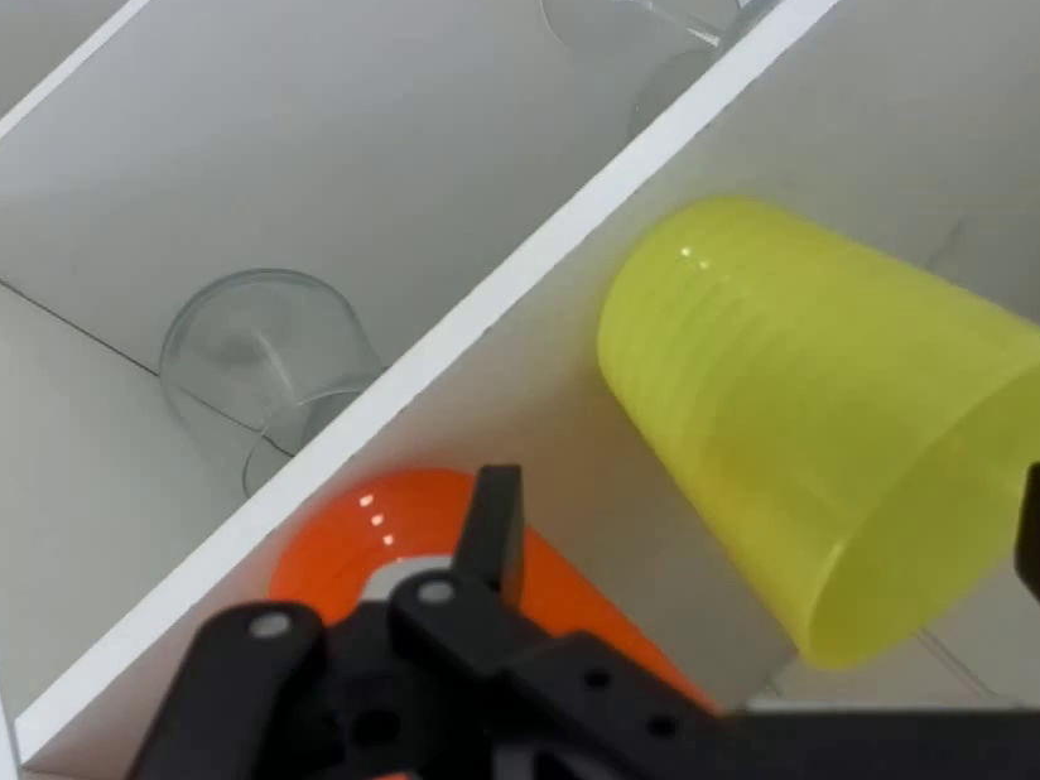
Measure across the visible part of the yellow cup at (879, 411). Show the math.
Real size ≈ 10.1 cm
Opposite edges: (723, 198), (994, 566)
Apparent size = √((994 − 723)² + (566 − 198)²) = 457 px
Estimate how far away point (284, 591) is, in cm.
19.7
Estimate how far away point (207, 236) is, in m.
0.415
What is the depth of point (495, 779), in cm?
9.8
